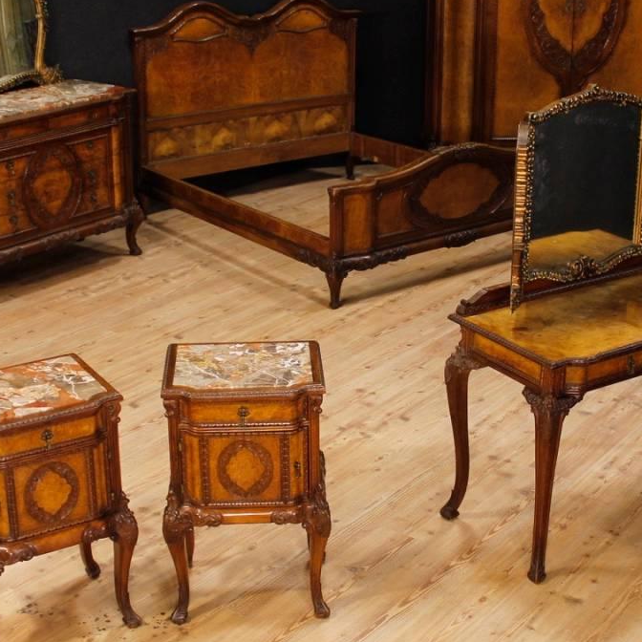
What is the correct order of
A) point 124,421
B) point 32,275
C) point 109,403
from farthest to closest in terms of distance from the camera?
point 32,275, point 124,421, point 109,403

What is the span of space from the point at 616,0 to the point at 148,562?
16.2ft

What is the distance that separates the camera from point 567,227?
13.1 ft

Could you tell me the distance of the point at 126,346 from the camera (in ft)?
18.2

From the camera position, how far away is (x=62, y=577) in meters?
3.87

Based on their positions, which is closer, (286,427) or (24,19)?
(286,427)

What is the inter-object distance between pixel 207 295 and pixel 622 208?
2.55m

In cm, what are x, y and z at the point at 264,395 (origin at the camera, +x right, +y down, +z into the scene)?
(-15, 19, 342)

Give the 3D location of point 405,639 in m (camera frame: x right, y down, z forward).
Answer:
(0.23, 0.86, 3.57)

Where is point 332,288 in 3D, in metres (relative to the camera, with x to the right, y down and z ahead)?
(0.05, -0.15, 5.97)

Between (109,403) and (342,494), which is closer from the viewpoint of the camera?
(109,403)

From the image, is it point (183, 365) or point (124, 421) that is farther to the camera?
point (124, 421)

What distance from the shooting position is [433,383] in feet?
17.0

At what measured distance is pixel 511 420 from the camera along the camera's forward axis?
485cm

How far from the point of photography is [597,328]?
3.81 meters

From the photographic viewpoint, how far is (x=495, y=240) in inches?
277

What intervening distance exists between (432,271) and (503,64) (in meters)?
1.50

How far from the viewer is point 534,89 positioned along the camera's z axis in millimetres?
7423

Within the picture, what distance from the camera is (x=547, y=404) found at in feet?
11.9

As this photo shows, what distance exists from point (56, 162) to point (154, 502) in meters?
2.37

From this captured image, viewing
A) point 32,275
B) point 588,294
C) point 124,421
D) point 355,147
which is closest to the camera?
point 588,294

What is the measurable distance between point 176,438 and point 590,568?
1.32 m

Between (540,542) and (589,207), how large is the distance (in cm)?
103
